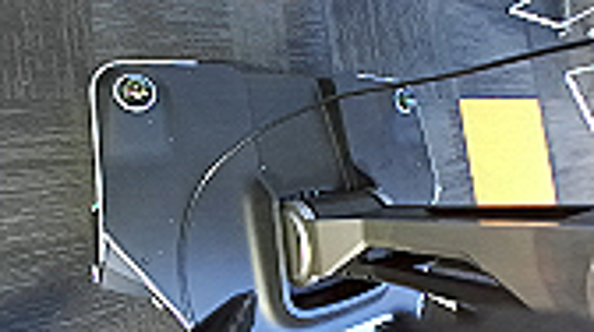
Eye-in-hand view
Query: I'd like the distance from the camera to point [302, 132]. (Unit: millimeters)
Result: Around 615 millimeters.
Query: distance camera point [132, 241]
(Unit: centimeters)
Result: Around 40.8 centimeters.
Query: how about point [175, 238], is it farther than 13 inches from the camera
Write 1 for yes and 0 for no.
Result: 1
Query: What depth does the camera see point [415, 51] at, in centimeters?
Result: Around 118.9 centimeters.
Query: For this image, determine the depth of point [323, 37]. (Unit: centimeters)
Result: Around 98.6 centimeters.
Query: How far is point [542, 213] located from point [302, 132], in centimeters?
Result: Around 40.7 centimeters.
